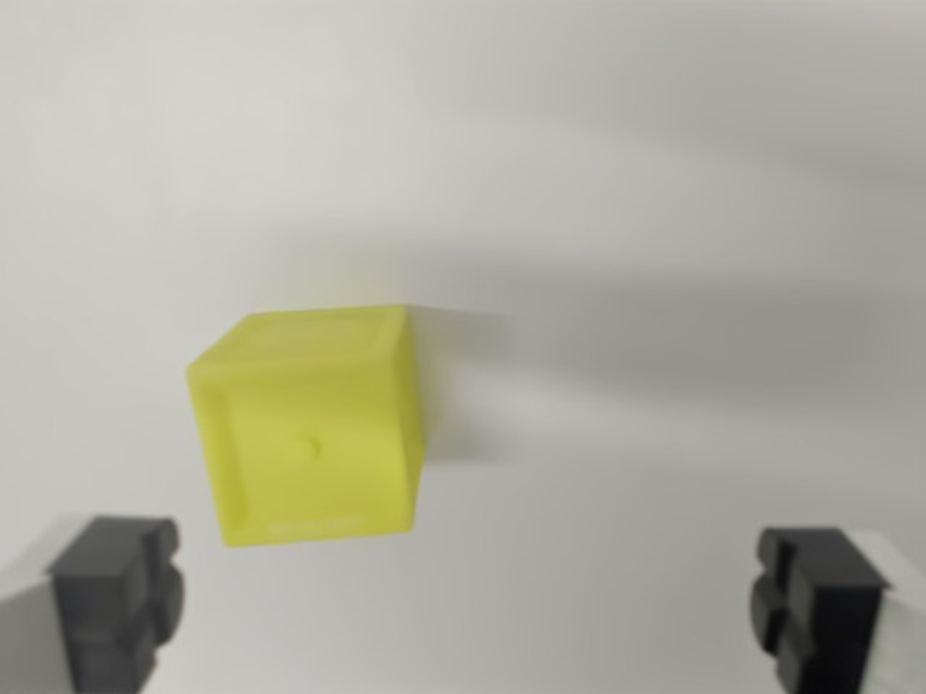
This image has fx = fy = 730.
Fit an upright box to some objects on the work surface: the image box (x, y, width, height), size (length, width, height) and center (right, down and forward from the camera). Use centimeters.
yellow cube: [188, 305, 236, 240], [5.8, 5.6, 5.1], [-4.3, 2.0, 22.6] cm

